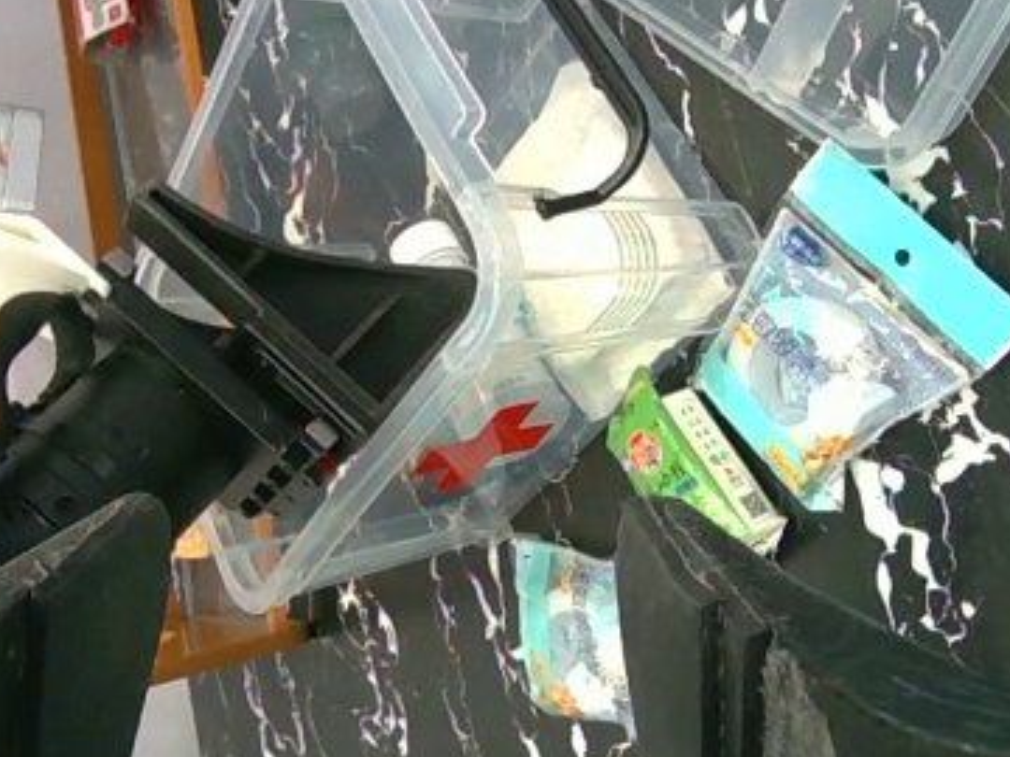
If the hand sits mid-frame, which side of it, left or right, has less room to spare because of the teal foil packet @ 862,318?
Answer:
Right.
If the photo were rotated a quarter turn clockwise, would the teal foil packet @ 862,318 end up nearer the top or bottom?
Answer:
Bottom.
